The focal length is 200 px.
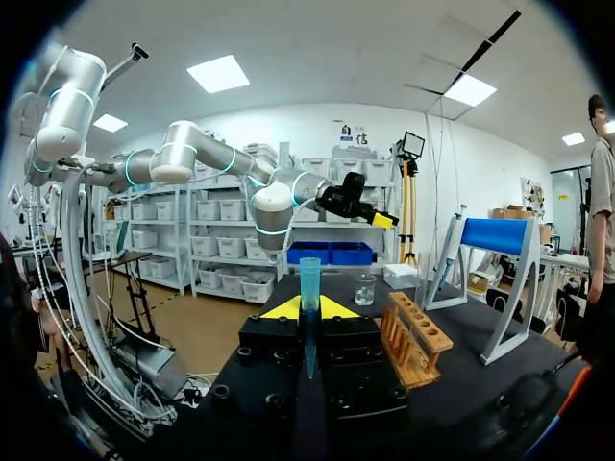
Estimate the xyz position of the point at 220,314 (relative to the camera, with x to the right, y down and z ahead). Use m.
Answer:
(-0.943, 0.936, 1.802)

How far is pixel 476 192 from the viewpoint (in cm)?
241.7

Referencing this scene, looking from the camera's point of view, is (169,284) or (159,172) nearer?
(159,172)

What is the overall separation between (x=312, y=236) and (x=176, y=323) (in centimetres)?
189.3

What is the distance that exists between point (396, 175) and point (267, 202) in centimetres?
183.3

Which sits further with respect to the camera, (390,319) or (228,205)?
(228,205)

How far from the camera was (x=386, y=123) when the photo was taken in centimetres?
246.0

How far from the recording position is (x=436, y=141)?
2418 millimetres

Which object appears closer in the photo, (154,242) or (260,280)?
(260,280)

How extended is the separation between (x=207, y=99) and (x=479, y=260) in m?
4.790

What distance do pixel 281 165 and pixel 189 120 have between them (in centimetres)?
215.6

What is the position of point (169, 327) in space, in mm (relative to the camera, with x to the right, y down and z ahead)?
(-1313, 961, 1350)

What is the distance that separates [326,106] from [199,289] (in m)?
2.960

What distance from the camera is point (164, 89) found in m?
1.653

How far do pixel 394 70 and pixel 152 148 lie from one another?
13.065 feet

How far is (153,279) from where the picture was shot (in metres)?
2.171

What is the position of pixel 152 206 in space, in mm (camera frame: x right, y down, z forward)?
(-2392, -260, 2351)

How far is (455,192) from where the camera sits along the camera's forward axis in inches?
96.15

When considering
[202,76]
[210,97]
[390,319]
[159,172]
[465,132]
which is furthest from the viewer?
[465,132]

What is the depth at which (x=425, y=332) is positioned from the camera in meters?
0.253

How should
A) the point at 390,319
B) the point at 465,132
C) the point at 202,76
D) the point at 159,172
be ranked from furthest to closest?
the point at 465,132, the point at 202,76, the point at 159,172, the point at 390,319

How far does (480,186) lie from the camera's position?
7.893 ft

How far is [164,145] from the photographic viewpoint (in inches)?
17.25
